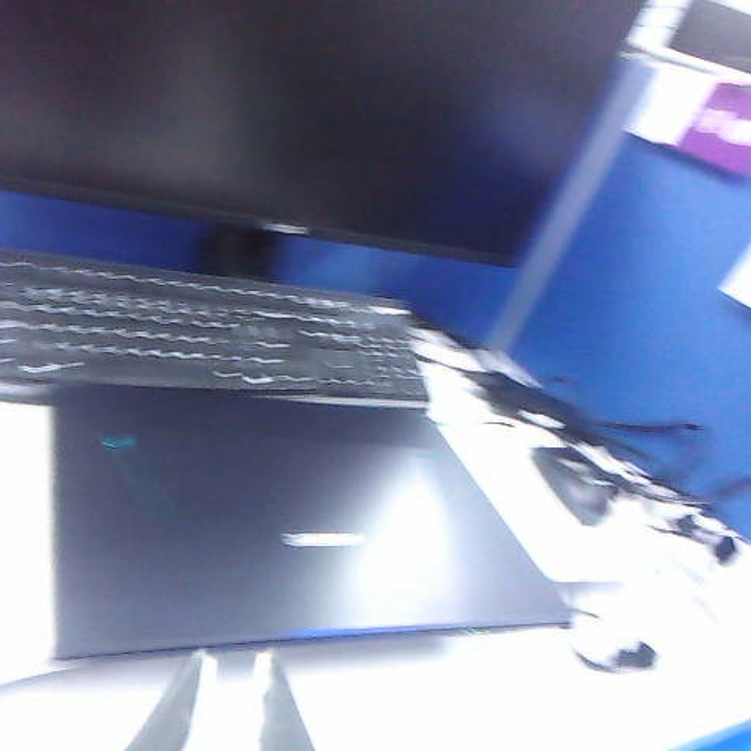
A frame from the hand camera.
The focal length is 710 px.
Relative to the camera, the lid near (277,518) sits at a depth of 487 mm.
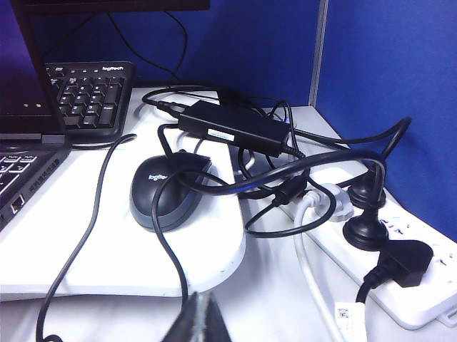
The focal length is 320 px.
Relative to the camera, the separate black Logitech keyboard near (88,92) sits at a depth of 434 mm.
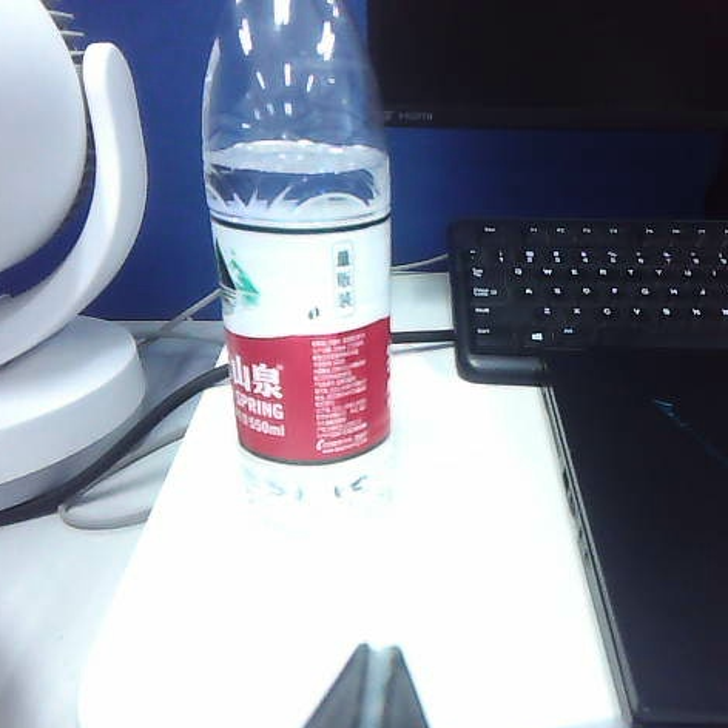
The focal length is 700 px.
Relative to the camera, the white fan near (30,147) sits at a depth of 335 mm.
